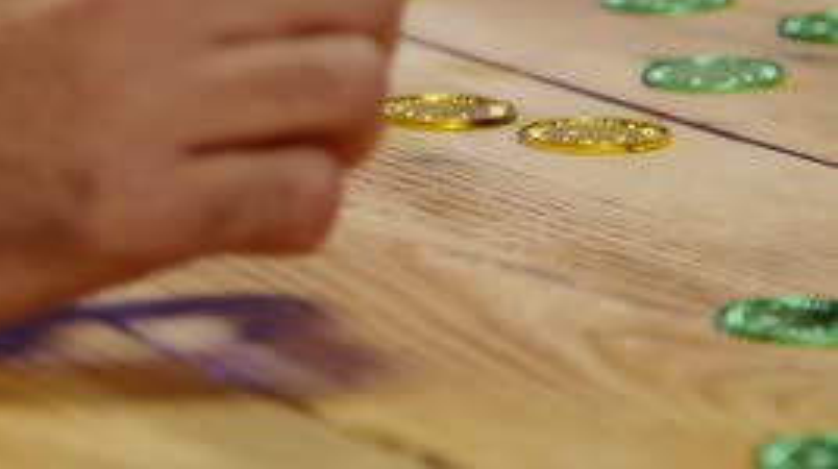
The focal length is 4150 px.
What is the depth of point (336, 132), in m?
0.833
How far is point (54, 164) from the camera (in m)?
0.812
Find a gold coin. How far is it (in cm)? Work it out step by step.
Position in the image: (595, 136)
Opposite edges: (520, 136), (667, 136)
Apparent size = 667 - 520 = 147 px
True size ~ 3.4 cm
Depth = focal length * true size / apparent size = 4150 * 3.4 / 147 = 96.0 cm
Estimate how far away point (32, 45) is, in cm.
81.3
